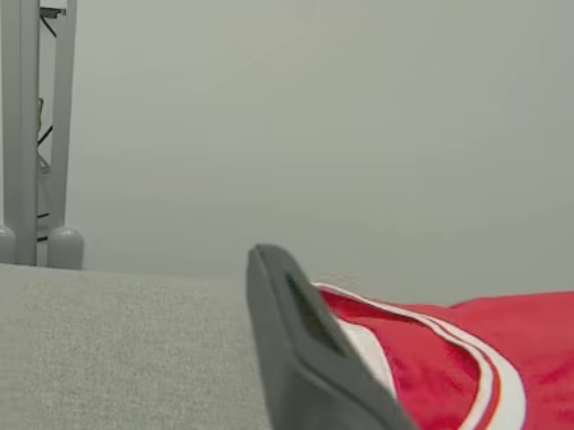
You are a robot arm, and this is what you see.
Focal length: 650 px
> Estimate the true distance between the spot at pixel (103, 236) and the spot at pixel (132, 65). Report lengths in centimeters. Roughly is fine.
About 20 cm.
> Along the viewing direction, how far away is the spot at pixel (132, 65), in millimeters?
About 613 mm.
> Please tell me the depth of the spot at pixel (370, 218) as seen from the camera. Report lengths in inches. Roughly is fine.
About 29 in.
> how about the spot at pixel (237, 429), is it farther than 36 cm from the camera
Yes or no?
No.
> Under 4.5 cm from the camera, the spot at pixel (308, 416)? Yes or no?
No.
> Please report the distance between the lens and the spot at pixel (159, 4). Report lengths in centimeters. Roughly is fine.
About 59 cm.
